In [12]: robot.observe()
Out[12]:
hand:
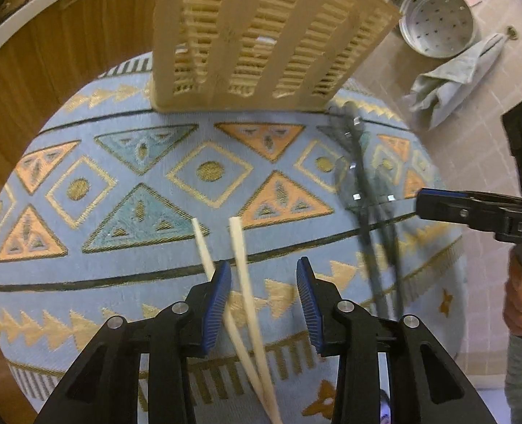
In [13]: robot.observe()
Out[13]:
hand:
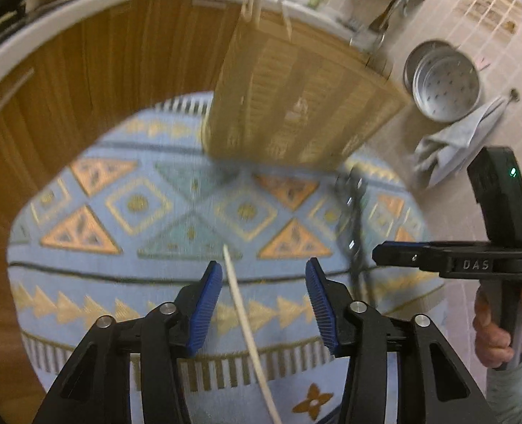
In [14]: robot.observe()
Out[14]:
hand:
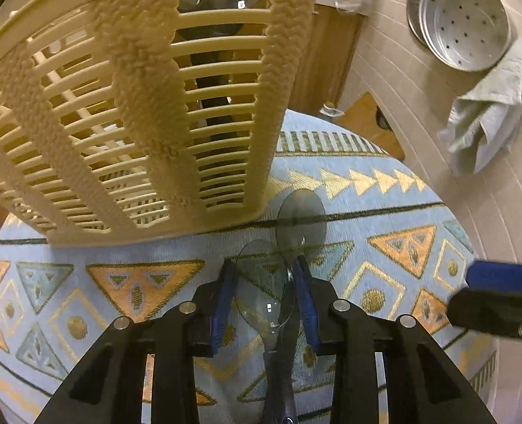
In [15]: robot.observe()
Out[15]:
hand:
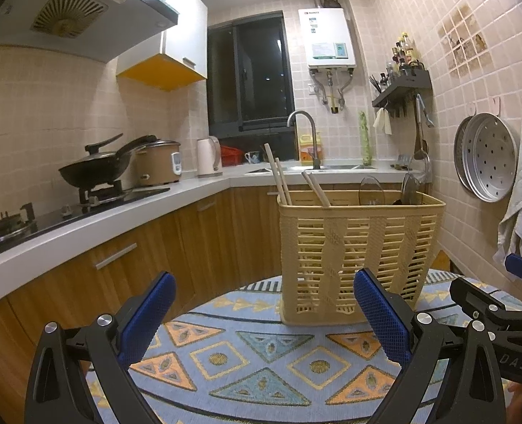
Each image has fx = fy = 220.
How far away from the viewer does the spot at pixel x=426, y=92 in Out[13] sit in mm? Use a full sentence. From the look of it, the spot at pixel x=426, y=92 in Out[13] is 516 mm from the camera.
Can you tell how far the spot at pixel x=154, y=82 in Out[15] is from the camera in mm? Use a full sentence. The camera sees the spot at pixel x=154, y=82 in Out[15] at a depth of 1168 mm.
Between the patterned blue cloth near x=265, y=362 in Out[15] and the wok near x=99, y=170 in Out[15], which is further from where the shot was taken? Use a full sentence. Checking the wok near x=99, y=170 in Out[15] against the patterned blue cloth near x=265, y=362 in Out[15], the farther from the camera turns out to be the wok.
